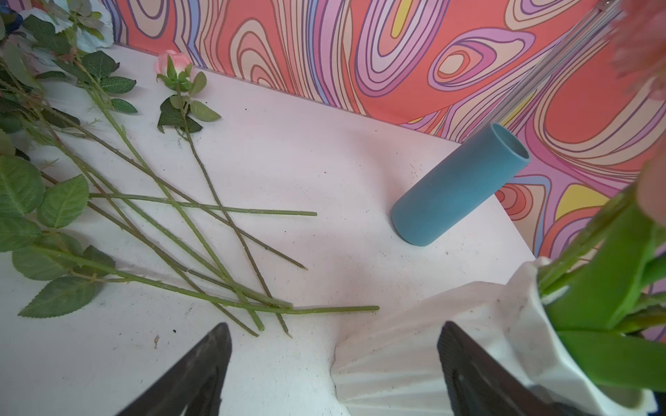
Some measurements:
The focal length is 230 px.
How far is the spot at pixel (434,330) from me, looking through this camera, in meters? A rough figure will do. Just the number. 0.16
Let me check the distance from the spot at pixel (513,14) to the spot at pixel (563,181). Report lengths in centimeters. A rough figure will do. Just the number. 41
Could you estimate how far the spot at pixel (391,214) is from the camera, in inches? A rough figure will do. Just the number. 18
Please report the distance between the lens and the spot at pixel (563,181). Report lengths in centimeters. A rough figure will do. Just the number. 60
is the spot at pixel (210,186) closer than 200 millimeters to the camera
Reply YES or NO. NO.
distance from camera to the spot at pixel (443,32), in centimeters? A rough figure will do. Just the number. 55
